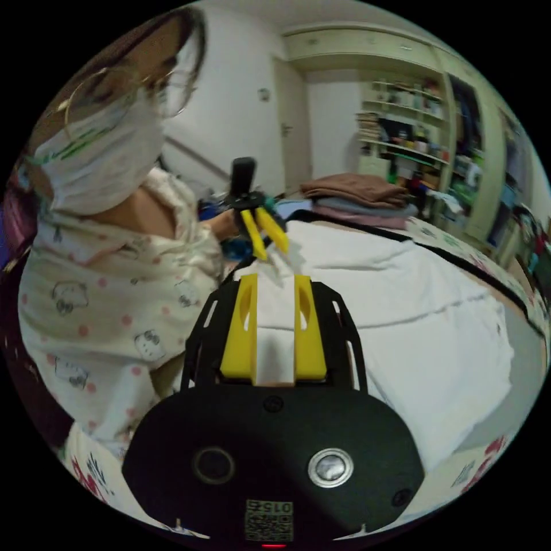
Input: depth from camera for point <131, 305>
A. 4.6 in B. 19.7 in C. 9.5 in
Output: C
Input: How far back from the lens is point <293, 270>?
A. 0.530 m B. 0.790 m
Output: A
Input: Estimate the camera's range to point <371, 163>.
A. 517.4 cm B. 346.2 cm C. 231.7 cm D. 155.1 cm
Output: C
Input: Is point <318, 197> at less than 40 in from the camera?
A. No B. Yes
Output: B
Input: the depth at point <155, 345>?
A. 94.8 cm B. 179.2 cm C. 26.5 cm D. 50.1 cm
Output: C
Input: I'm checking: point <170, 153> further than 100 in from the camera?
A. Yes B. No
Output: B
